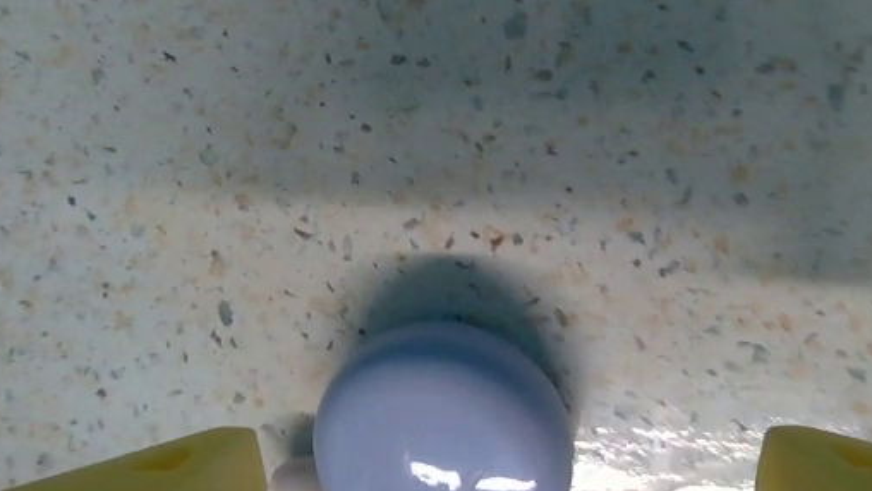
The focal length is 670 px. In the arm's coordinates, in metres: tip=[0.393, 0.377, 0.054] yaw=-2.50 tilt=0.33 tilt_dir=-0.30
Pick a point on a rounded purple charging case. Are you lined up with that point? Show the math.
Rounded purple charging case: pixel (440, 431)
Where the gripper would land: (537, 379)
Offset right in the picture ~ -0.017 m
Offset up in the picture ~ -0.010 m
Picture right, in the arm's axes = (cos(yaw), sin(yaw)) = (cos(-2.50), sin(-2.50)) = (-0.801, -0.598)
Picture up, in the arm's axes = (-sin(yaw), cos(yaw)) = (0.598, -0.801)
Move = offset right * picture right + offset up * picture up = -0.017 * (-0.801, -0.598) + (-0.010) * (0.598, -0.801) = (0.008, 0.018) m
Goal = tip + move = (0.393, 0.377) + (0.008, 0.018) = (0.401, 0.395) m
Distance to move = sqrt(0.008**2 + 0.018**2) = 0.01970 m
Lined up (within 0.02 m)? 0.01970 < 0.02, so yes
